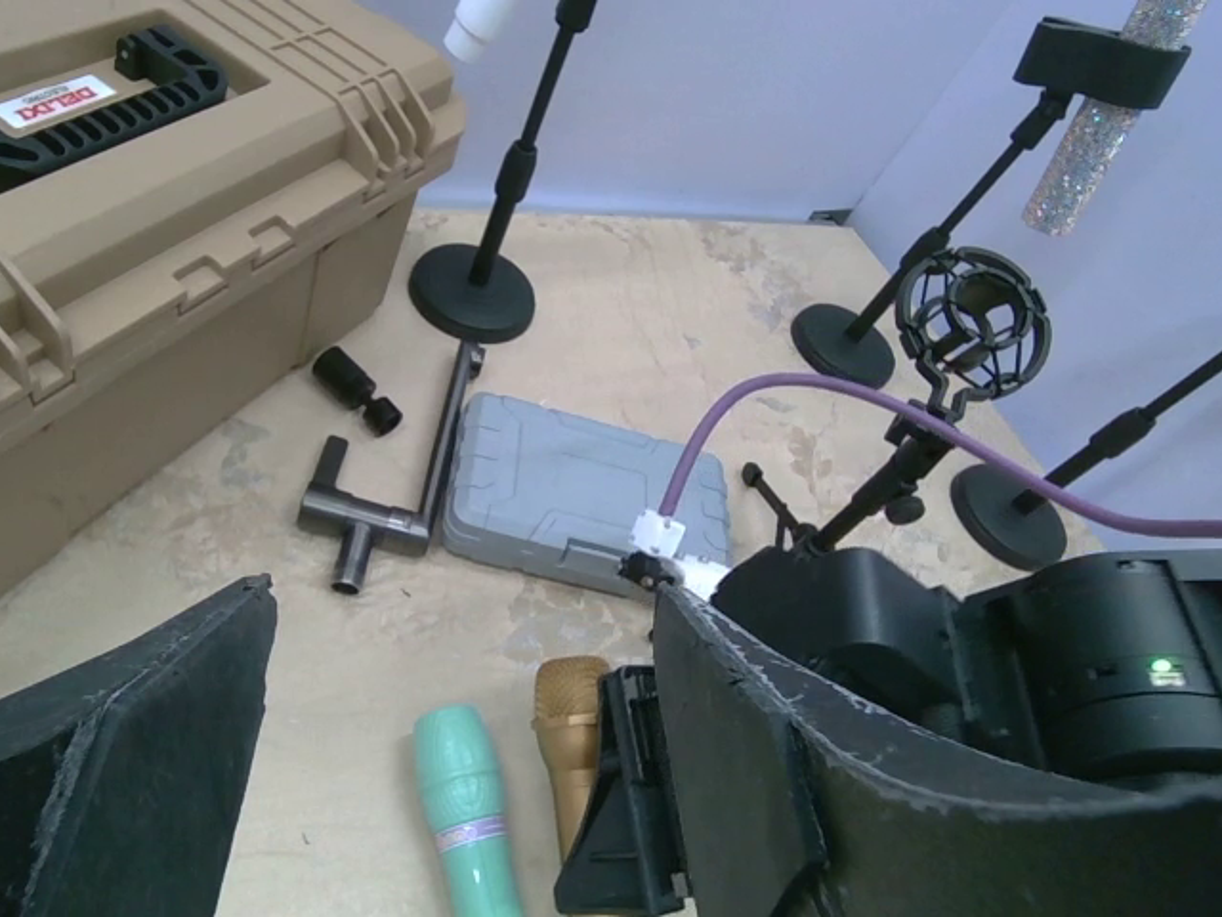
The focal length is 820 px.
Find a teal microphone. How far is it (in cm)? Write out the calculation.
Position in the image: (459, 772)
Edges: (429, 820), (502, 808)
Size in pixels = sqrt((502 - 429)^2 + (820 - 808)^2) = 74 px
Physical size: about 3.8 cm
Distance = focal length * physical size / size in pixels = 820 * 3.8 / 74 = 42.1 cm
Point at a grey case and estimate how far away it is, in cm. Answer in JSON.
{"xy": [560, 476], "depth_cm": 55.2}
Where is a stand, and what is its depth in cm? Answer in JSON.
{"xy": [470, 287], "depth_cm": 68.8}
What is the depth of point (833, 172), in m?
0.951
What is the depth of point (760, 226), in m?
0.925
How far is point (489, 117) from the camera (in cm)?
74.4
